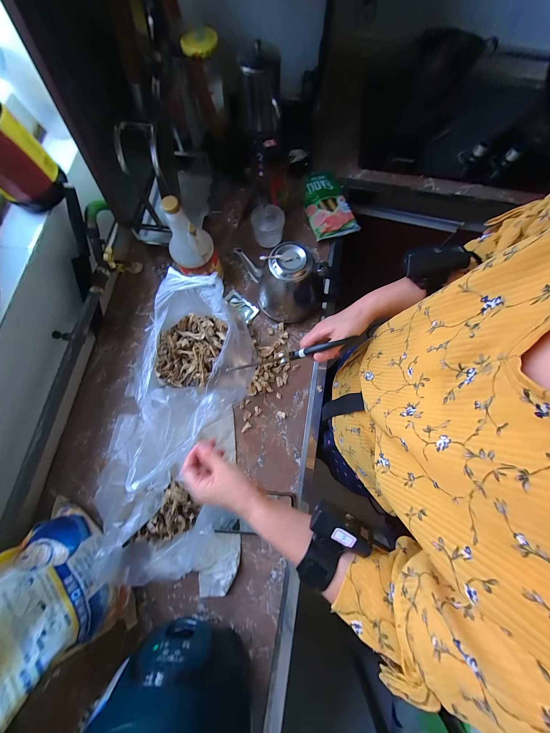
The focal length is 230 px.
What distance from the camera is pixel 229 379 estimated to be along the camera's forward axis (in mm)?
455

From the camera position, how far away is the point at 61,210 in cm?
43.9

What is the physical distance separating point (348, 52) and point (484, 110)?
486 mm

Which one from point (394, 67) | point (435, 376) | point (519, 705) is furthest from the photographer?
point (394, 67)

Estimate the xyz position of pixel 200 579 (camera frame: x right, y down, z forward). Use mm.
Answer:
(-142, 405, 446)

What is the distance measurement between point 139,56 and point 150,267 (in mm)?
358

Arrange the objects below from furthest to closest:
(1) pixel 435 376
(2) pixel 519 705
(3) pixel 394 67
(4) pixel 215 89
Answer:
(3) pixel 394 67
(4) pixel 215 89
(1) pixel 435 376
(2) pixel 519 705

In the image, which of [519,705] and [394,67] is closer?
[519,705]

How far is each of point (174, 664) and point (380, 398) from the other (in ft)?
1.53

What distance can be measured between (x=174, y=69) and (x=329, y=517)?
0.78 metres

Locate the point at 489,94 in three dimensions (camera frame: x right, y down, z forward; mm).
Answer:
(614, -781, 672)

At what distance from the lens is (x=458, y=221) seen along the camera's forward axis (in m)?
0.71

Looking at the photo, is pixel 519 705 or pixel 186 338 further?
pixel 186 338

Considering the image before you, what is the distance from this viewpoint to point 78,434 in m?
0.51

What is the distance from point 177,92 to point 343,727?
1.57 metres

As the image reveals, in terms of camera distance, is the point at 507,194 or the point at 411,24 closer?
the point at 411,24

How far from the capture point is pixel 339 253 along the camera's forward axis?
76.0 cm

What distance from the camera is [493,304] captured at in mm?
197

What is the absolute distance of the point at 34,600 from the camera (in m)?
0.33

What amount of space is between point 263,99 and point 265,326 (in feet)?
1.92

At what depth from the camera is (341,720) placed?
626 mm

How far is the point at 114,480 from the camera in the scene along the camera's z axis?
39.7 centimetres

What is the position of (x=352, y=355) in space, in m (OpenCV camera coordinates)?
(0.144, -0.021, 0.434)
